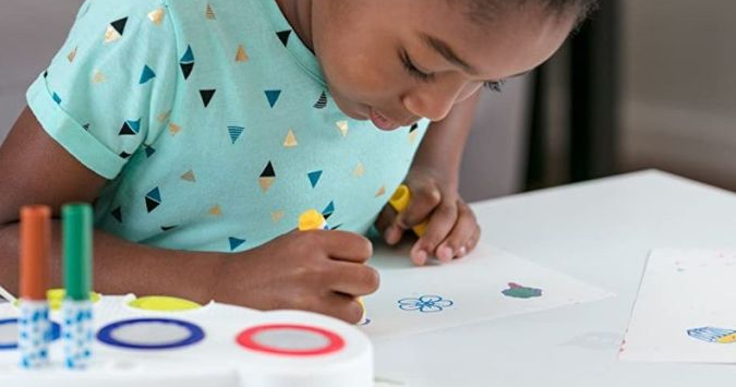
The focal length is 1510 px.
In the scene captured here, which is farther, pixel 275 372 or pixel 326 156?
pixel 326 156

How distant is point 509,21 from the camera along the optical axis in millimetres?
738

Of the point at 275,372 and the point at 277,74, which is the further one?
the point at 277,74

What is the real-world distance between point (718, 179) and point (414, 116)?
6.53ft

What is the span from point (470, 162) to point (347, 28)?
90 centimetres

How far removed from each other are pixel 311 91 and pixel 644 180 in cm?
31

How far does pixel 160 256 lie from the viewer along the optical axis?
2.66 feet

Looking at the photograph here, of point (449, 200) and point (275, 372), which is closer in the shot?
point (275, 372)

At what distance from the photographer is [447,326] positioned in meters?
0.78

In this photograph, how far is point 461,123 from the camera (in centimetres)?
109

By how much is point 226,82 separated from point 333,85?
0.07 metres

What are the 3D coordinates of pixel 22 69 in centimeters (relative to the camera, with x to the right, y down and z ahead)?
(-33, -12, 146)

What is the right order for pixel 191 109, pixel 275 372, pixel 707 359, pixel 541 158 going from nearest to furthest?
pixel 275 372 → pixel 707 359 → pixel 191 109 → pixel 541 158

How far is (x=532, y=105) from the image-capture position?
2559 mm

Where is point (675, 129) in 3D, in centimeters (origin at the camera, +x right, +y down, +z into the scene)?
(58, -12, 285)

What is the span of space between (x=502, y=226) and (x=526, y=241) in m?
0.04

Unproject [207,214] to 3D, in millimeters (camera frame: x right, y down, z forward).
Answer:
(-98, 13, 924)

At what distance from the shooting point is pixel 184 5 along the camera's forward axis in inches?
33.5

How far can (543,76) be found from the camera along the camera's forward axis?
99.9 inches

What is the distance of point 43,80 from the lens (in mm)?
829

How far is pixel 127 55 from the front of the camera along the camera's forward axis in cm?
83

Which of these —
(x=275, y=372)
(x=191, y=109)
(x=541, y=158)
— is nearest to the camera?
(x=275, y=372)

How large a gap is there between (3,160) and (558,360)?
322mm
